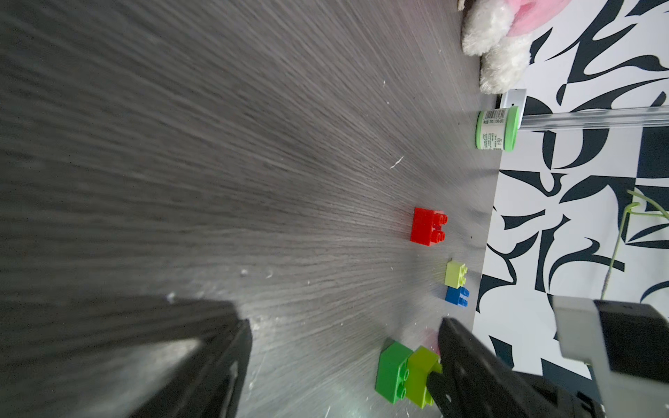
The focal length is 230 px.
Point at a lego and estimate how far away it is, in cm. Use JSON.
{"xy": [428, 235], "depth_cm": 21.9}
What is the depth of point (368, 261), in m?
0.172
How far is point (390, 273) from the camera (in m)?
0.205
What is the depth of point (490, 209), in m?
0.668
